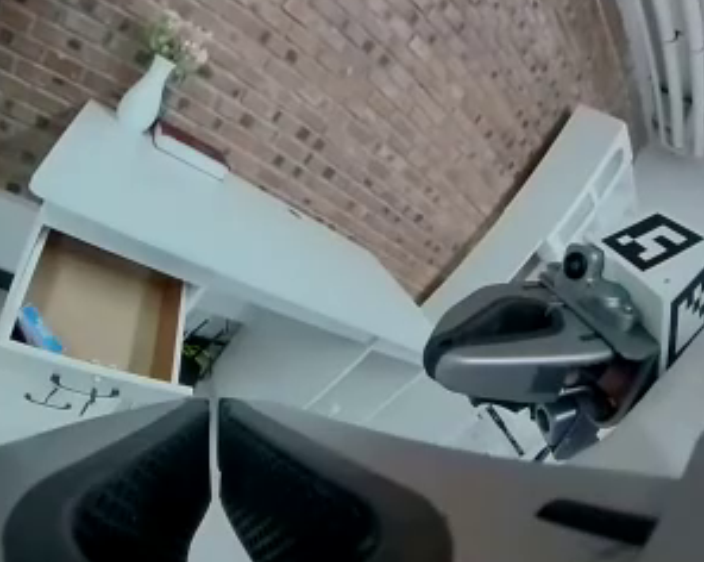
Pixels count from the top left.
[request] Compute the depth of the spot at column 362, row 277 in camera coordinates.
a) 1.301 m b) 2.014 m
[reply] a
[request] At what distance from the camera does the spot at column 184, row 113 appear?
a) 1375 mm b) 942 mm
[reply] b
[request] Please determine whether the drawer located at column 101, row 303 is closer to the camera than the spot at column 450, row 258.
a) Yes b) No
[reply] a
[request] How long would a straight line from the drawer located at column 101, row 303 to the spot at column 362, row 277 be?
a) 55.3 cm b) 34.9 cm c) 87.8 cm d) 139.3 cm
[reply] c
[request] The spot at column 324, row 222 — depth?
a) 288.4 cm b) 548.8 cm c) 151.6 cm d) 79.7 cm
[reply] c
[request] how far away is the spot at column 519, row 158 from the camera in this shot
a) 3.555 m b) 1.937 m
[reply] b
